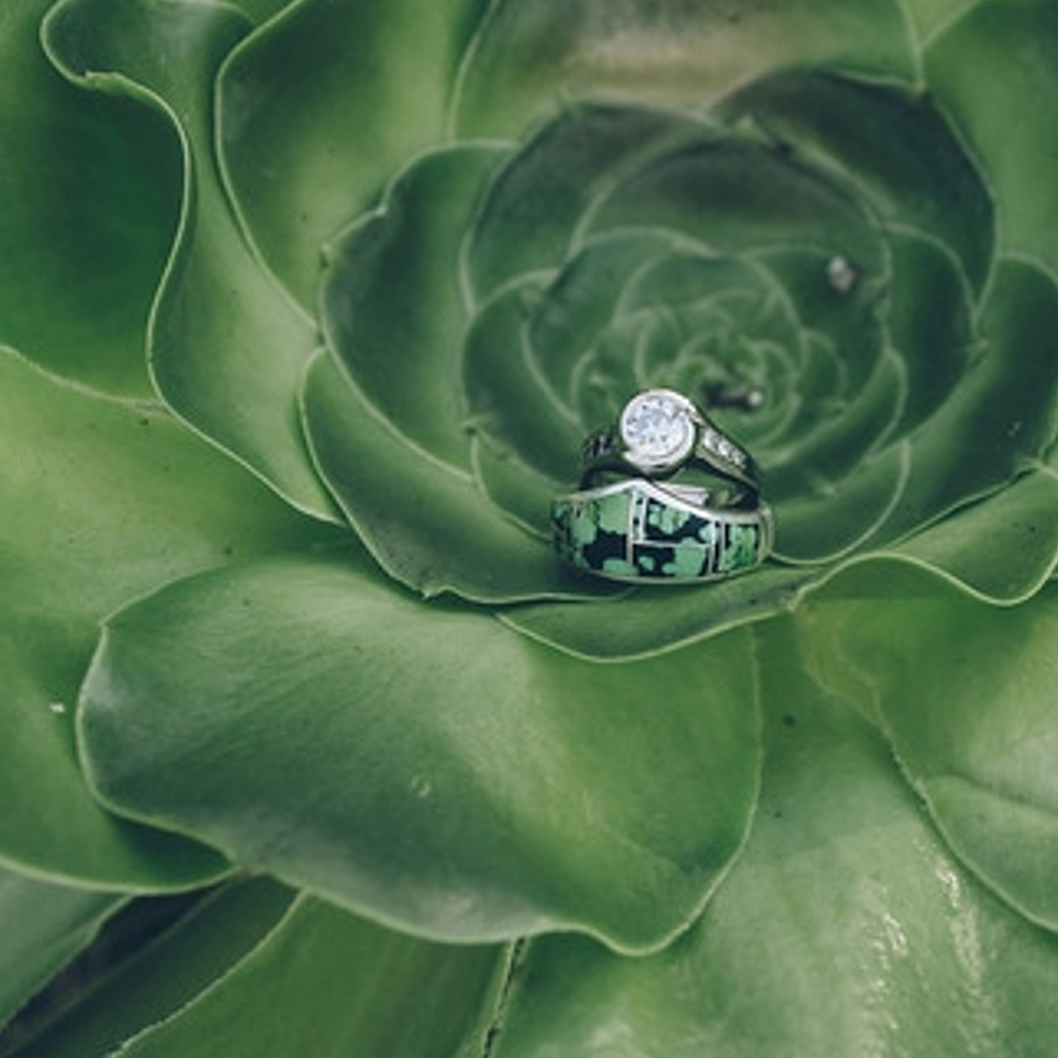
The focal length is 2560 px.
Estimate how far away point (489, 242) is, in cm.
30.0
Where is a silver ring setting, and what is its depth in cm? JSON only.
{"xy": [664, 499], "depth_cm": 25.9}
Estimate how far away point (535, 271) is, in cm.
30.5
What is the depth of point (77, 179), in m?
0.26
